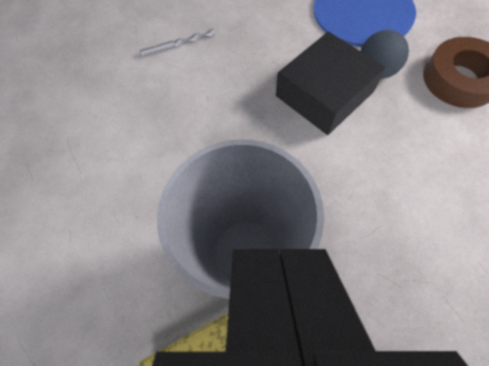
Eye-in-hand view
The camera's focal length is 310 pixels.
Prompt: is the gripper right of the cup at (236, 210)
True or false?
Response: True

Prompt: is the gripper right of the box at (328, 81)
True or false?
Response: False

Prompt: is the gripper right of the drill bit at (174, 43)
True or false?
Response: True

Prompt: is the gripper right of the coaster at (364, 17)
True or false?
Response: False

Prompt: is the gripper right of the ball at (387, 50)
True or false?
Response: False

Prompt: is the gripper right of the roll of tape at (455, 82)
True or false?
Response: False

